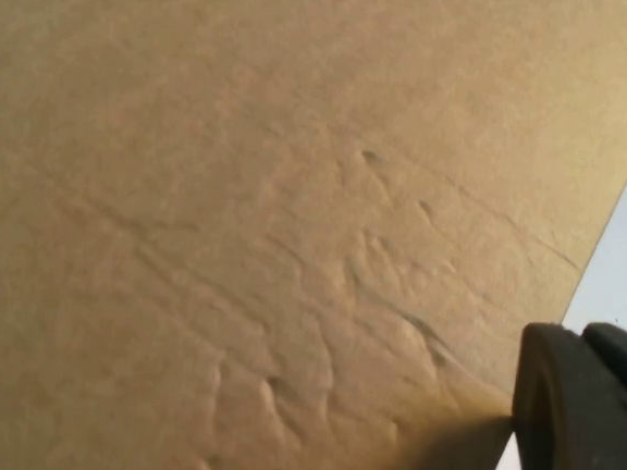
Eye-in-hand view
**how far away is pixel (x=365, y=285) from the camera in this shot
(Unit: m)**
~0.139m

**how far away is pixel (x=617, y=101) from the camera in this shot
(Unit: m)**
~0.206m

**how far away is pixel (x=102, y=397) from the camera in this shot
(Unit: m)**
~0.112m

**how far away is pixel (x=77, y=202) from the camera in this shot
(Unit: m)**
~0.134m

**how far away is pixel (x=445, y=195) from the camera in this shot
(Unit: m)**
~0.162m

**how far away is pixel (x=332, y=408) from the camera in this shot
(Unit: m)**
~0.121m

